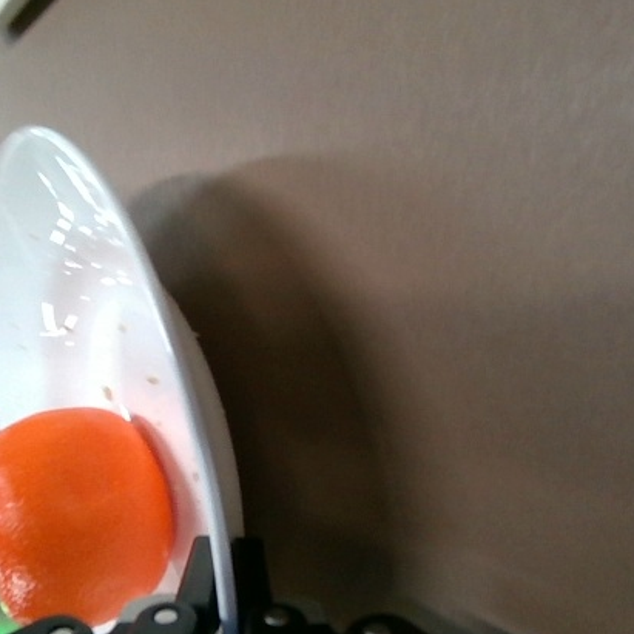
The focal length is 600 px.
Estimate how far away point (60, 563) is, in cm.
18.0
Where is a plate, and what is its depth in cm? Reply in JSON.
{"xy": [82, 327], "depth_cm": 24.8}
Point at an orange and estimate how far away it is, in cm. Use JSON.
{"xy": [70, 497], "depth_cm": 18.6}
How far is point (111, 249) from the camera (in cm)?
21.8
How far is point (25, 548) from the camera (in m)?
0.178
